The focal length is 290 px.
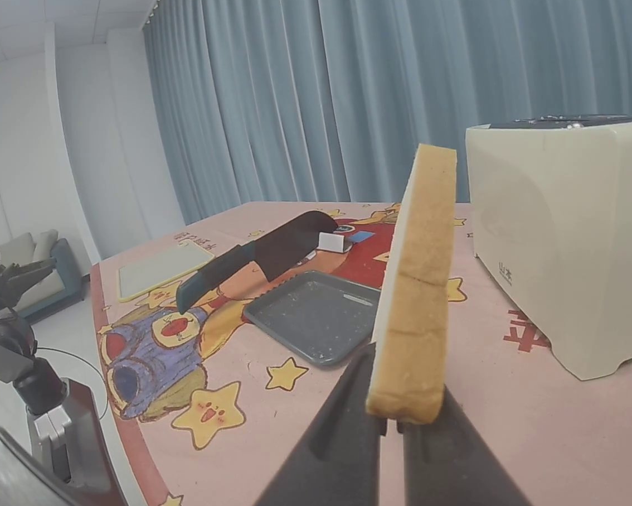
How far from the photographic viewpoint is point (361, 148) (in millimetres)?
1219

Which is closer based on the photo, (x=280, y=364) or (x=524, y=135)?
(x=524, y=135)

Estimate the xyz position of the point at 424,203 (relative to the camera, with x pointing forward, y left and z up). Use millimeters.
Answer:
(71, -28, 13)

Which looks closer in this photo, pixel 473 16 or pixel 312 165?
pixel 473 16

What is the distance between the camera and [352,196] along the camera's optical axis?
1337 mm

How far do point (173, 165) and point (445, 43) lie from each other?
134.85 inches

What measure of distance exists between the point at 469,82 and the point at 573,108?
0.36 meters

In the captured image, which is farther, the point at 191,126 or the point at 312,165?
the point at 191,126

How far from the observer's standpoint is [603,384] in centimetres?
12.4

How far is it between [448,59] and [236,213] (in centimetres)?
88.9

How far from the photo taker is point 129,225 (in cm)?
354.8

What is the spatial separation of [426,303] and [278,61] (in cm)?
168.7

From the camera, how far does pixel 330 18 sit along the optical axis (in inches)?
39.86

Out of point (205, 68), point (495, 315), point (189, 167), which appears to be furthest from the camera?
point (189, 167)

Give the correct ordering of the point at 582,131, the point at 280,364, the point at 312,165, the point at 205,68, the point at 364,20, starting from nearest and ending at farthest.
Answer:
the point at 582,131, the point at 280,364, the point at 364,20, the point at 312,165, the point at 205,68

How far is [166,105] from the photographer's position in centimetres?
294.0

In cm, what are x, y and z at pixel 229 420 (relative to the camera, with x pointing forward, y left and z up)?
(21.8, 7.1, -13.0)

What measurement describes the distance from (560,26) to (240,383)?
110.0 centimetres

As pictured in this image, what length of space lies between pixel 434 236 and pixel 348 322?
229 millimetres

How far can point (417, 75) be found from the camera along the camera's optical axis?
878mm

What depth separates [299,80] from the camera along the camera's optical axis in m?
1.31

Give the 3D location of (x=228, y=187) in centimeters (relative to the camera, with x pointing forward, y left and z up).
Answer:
(240.6, 74.4, 51.9)

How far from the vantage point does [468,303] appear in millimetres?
255
